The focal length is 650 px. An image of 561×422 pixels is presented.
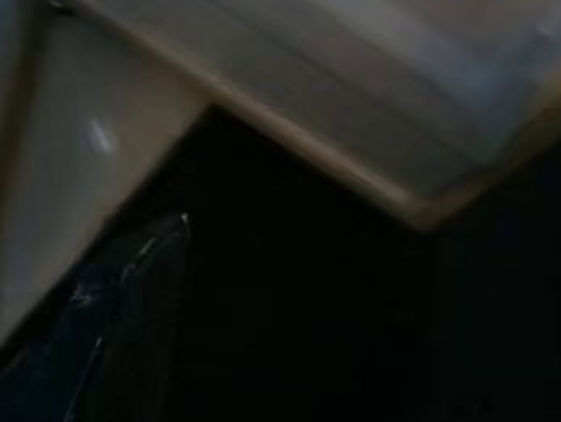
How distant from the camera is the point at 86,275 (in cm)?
8.8

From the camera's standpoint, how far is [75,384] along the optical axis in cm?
7.3

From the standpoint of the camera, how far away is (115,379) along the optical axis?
0.262ft

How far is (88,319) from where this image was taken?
80 millimetres

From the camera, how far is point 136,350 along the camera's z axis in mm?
88

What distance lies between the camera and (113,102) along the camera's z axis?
2.741 feet

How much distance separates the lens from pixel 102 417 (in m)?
0.076
